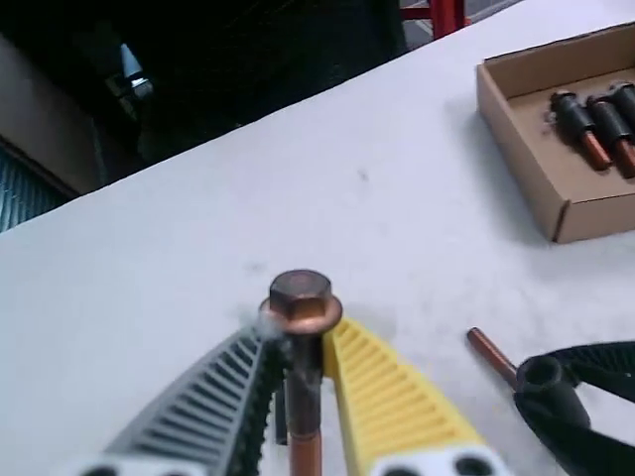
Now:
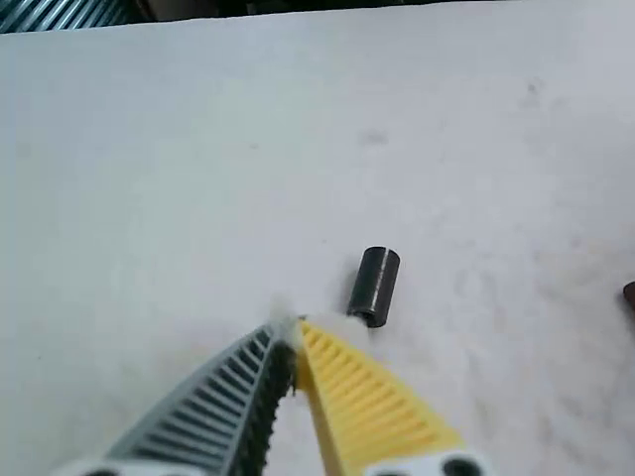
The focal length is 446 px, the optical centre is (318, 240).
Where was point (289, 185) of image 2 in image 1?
[200, 345]
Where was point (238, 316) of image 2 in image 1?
out of view
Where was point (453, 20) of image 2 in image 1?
[287, 129]
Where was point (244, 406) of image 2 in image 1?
on the gripper
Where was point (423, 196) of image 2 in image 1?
hidden
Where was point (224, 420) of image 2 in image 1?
on the gripper
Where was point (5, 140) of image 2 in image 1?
out of view
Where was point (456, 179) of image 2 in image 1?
hidden
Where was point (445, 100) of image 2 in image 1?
[301, 211]
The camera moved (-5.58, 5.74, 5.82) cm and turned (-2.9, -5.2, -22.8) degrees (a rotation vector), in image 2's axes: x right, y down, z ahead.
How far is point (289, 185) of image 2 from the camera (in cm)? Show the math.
Match in image 1: (200, 345)
Lens distortion: small
With the camera's turn undone = (200, 345) rotated by (2.9, 5.2, 22.8) degrees = (216, 276)
Disparity in y = 276 - 185 = 91 px
Pixels from centre = 276 - 240 = 36 px
Depth = (focal length * move down - pixels from centre * move ahead) / disparity = (446 * 5.74 - 36 * 5.82) / 91 = (2560.04 - 209.52) / 91 = 2350.52 / 91 = 25.8 cm
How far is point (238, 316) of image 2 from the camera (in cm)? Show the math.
Match in image 1: out of view, so can't triangulate
Depth: about 20.9 cm
